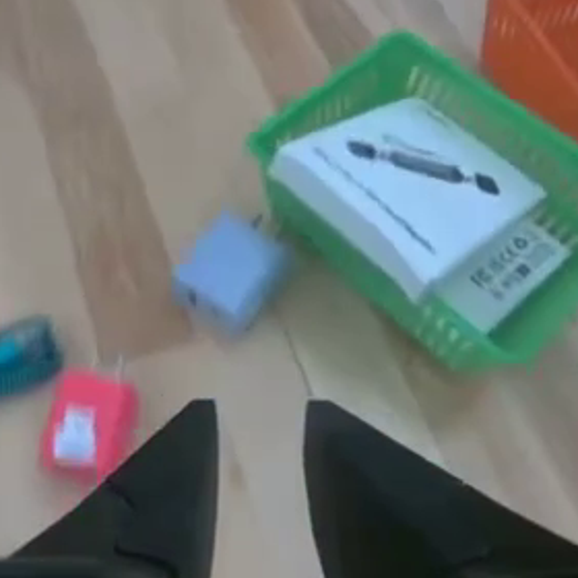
What is the distance between the lavender block at (230, 271) and the white card pack at (409, 186), measured point to point?
1) 0.333 m 2) 0.087 m 3) 0.170 m

2) 0.087 m

What's the camera's distance to the white card pack?
1) 1.063 m 2) 0.548 m 3) 0.282 m 4) 2.065 m

3) 0.282 m

width of the lavender block?
1) 0.043 m 2) 0.094 m 3) 0.020 m

1) 0.043 m

